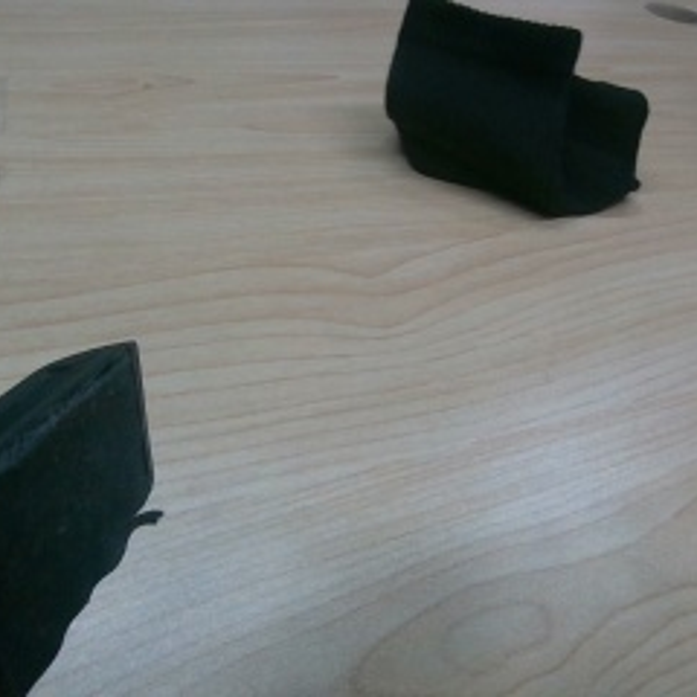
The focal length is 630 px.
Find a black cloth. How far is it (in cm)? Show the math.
Location: (518, 129)
Edges: (387, 84), (637, 138)
Apparent size = sqrt((637 - 387)^2 + (138 - 84)^2) = 256 px
Actual size ≈ 10.7 cm
Distance from the camera = focal length * actual size / apparent size = 630 * 10.7 / 256 = 26.3 cm
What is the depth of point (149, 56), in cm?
32.1
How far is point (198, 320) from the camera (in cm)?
18.8
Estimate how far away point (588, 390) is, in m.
0.188
